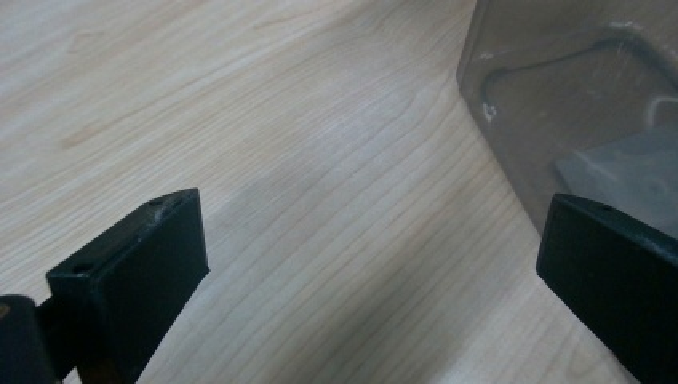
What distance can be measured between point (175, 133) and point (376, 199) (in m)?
0.10

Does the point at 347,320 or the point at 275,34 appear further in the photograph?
the point at 275,34

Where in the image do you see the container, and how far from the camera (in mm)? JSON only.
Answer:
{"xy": [576, 103], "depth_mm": 182}

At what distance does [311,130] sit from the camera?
17.4 centimetres

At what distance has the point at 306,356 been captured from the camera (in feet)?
0.44

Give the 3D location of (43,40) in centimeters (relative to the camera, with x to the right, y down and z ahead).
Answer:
(-16.8, -8.7, 19.7)

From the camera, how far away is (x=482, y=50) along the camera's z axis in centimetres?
19.6

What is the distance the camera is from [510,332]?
0.14m

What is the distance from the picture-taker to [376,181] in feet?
0.54

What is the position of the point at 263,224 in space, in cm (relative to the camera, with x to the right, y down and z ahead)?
(-3.4, 1.4, 15.5)

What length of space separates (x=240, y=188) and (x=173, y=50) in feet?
0.32

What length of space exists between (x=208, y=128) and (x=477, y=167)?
134mm

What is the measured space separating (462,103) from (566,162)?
0.190ft

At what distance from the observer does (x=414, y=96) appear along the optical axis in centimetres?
18.3

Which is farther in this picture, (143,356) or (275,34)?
(275,34)

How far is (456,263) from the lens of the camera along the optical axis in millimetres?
149

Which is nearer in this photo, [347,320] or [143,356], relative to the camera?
[143,356]

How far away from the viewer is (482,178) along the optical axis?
16.4 centimetres
